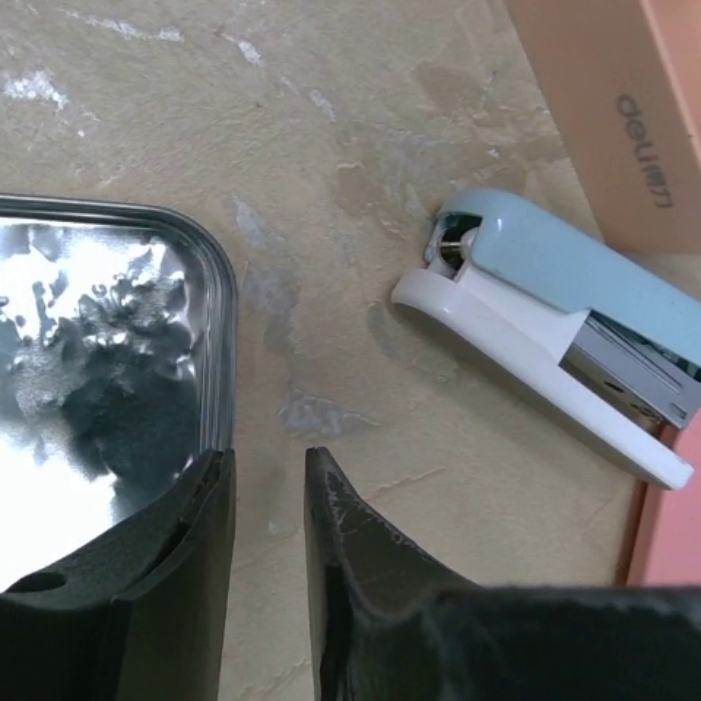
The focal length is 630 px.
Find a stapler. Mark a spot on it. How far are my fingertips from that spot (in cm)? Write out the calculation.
Where the fingertips would meet: at (268, 463), depth ≈ 14.8 cm
Stapler: at (617, 346), depth ≈ 16.9 cm
Forward = object depth - fingertip depth = 16.9 - 14.8 = 2.1 cm
Right of the fingertips ≈ 9.3 cm
Down from the fingertips ≈ -2.8 cm
Straight-line distance = √(forward² + right² + down²) = √(2.1² + 9.3² + (-2.8)²) = 9.9 cm
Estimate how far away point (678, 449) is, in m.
0.210
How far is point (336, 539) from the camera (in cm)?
9.0
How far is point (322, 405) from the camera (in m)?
0.177
